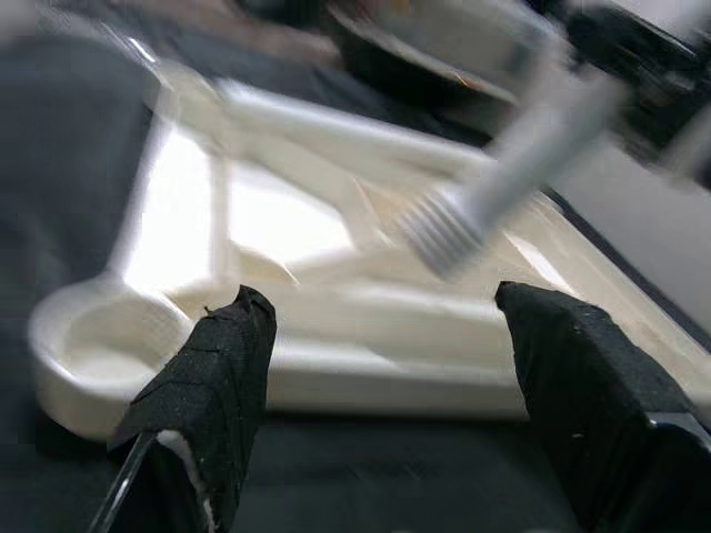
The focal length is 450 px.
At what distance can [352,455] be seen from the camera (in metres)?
0.208

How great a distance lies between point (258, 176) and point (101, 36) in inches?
12.68

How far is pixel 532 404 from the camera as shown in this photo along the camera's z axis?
0.294 feet

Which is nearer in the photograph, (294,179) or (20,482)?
(20,482)

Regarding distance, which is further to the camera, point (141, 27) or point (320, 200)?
point (141, 27)

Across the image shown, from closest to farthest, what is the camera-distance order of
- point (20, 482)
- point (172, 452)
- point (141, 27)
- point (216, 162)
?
point (172, 452) < point (20, 482) < point (216, 162) < point (141, 27)

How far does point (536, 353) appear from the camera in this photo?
8.9 centimetres

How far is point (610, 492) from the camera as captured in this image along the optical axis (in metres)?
0.065

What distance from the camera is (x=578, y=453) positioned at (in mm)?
73

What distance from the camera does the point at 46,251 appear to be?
0.234 meters

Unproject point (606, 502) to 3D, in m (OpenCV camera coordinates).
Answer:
(0.036, 0.035, 0.066)

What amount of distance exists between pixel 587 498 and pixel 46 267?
0.250 meters

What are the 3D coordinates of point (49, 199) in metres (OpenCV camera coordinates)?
(-0.183, -0.040, 0.267)

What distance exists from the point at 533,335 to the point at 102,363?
0.148m

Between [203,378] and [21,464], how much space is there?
13.3 cm

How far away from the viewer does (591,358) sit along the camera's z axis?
71mm

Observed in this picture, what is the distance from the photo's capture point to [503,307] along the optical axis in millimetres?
107

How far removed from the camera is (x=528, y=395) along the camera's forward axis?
0.301 ft

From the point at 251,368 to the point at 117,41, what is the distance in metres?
0.582

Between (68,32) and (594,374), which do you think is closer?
(594,374)

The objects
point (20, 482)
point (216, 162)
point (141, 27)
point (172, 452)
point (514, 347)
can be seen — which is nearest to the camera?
point (172, 452)

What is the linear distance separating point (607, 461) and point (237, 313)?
0.216 ft

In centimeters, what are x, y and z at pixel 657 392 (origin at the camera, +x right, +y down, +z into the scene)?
(4.1, 1.7, 6.3)
